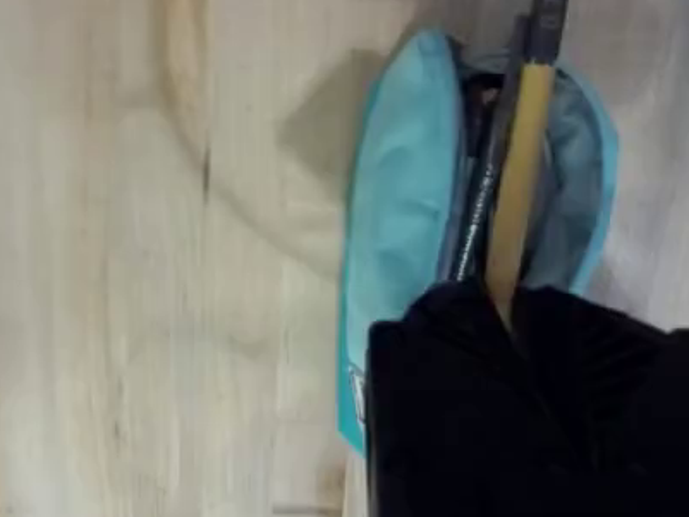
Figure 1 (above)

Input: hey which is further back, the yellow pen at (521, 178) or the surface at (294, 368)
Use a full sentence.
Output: Between the yellow pen at (521, 178) and the surface at (294, 368), the greater distance from the camera belongs to the surface at (294, 368).
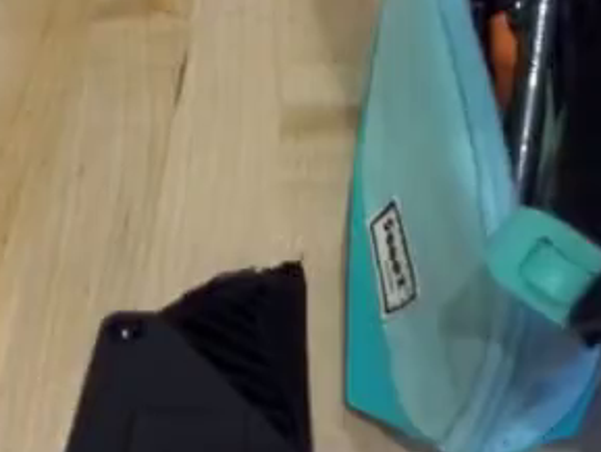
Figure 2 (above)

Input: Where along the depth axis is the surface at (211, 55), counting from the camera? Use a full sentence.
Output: The surface at (211, 55) is at a depth of 330 millimeters.
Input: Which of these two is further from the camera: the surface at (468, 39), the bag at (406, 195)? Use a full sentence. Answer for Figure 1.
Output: For the surface at (468, 39) versus the bag at (406, 195), the deeper object is the surface at (468, 39).
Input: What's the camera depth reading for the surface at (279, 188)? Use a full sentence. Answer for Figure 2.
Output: The camera's distance to the surface at (279, 188) comes out to 297 millimeters.
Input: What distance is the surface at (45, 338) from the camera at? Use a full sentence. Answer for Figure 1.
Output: The camera is separated from the surface at (45, 338) by 383 millimeters.
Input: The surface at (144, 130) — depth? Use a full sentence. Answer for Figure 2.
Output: Looking through the camera, the surface at (144, 130) is about 314 millimeters away.
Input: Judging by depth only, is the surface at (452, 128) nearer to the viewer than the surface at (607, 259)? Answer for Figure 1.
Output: yep
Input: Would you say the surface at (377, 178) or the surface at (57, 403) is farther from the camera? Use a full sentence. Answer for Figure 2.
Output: Between the surface at (377, 178) and the surface at (57, 403), the one lying at greater depth is the surface at (57, 403).
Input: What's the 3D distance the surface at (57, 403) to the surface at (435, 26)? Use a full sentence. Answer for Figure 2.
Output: The actual distance between the surface at (57, 403) and the surface at (435, 26) is close to 177 millimeters.
